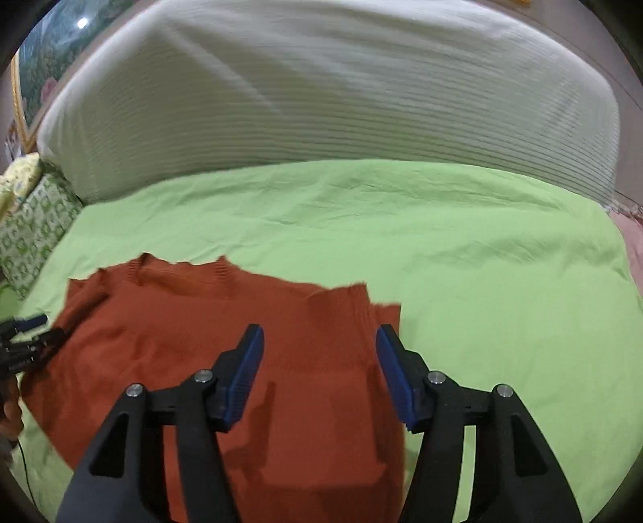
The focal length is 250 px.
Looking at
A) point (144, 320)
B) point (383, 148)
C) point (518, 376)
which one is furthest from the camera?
point (383, 148)

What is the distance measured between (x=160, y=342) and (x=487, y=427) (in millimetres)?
215

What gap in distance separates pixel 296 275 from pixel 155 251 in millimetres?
184

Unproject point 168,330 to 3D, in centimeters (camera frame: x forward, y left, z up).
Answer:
(17.0, 12.1, -4.8)

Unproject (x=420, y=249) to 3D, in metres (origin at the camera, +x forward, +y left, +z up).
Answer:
(0.206, -0.090, 0.019)

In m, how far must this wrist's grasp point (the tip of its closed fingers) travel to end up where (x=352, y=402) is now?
0.05

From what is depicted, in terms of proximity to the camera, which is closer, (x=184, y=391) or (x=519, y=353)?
(x=184, y=391)

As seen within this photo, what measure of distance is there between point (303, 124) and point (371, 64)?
104 millimetres

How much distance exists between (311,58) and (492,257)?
0.871 feet

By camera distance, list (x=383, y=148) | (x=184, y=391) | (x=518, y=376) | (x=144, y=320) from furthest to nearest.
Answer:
(x=383, y=148), (x=144, y=320), (x=518, y=376), (x=184, y=391)

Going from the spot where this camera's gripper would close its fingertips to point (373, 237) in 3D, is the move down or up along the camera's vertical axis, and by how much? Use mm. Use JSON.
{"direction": "up", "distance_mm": 66}

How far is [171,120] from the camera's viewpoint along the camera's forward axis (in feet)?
0.81

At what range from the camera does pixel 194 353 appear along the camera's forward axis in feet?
0.53

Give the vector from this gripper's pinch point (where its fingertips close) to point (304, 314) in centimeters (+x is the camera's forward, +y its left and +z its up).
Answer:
(4.1, 1.1, 0.6)

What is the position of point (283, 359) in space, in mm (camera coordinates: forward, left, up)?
(155, 23, -58)

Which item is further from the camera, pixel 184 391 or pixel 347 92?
pixel 347 92

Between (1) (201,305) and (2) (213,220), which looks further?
(2) (213,220)

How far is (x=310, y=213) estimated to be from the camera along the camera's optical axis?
243mm

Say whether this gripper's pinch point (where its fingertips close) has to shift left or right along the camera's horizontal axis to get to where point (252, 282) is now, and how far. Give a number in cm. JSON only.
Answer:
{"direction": "left", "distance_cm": 5.4}

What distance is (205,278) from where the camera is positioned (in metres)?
0.20

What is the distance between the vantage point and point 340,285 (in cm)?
19.2

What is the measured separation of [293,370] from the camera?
15.0 centimetres

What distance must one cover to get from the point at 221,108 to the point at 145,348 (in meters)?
0.27

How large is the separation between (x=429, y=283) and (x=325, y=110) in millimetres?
205

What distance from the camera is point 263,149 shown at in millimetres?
273

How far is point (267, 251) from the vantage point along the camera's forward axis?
224mm

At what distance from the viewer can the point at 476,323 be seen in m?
0.16
